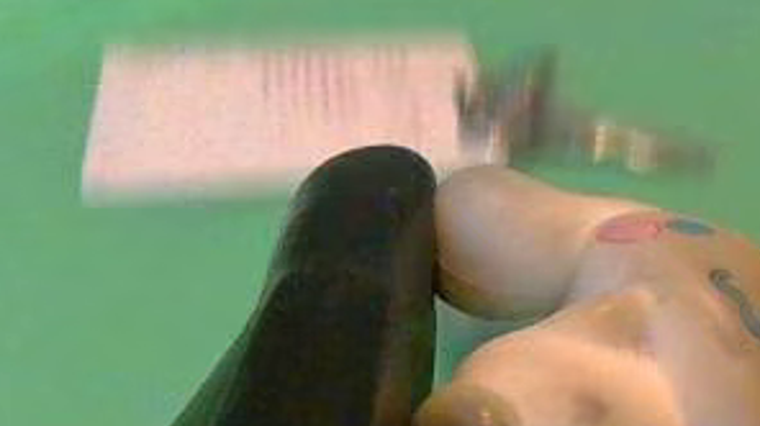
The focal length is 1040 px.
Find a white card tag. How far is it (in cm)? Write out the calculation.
Location: (222, 116)
Opposite edges: (91, 125), (458, 113)
Size in pixels = sqrt((458 - 91)^2 + (125 - 113)^2) = 367 px
Actual size ≈ 7.2 cm
Depth = focal length * actual size / size in pixels = 1040 * 7.2 / 367 = 20.4 cm
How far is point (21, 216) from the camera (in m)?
0.18
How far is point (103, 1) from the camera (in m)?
0.25
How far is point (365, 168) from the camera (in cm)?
9.0
